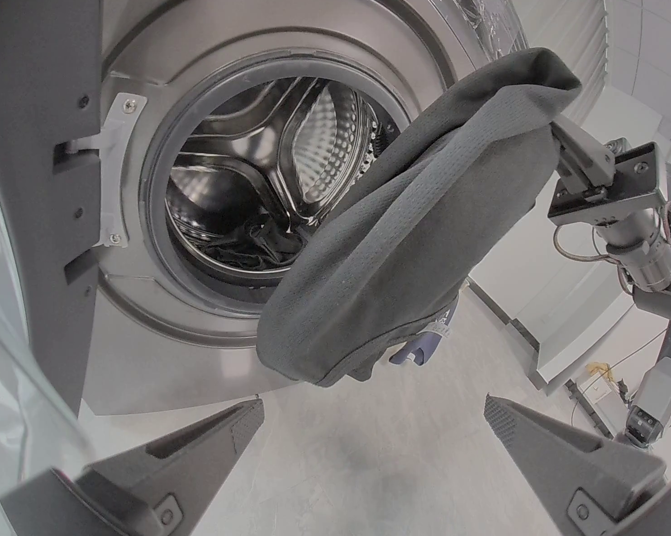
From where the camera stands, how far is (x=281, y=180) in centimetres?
52.1

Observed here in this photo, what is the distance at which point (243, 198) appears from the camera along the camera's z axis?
0.516 m

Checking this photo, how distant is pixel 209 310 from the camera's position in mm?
286

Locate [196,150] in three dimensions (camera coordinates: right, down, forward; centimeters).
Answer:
(-27.0, -22.6, 39.8)

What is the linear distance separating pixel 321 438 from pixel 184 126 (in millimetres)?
628

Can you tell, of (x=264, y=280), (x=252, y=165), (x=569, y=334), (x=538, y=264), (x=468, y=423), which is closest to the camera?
(x=264, y=280)

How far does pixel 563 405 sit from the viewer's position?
48.32 inches

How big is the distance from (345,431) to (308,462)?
13.6 cm

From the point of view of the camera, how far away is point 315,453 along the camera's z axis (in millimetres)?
454

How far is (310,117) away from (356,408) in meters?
0.750

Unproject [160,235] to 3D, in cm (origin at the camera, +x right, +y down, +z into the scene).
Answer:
(-16.4, -3.2, 19.6)

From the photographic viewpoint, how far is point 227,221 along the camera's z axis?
0.536 meters

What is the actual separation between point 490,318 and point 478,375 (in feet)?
3.725

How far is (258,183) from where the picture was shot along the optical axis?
1.643ft

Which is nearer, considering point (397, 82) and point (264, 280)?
point (397, 82)

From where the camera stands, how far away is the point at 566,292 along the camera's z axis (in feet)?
5.064

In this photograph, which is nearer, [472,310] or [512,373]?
[512,373]
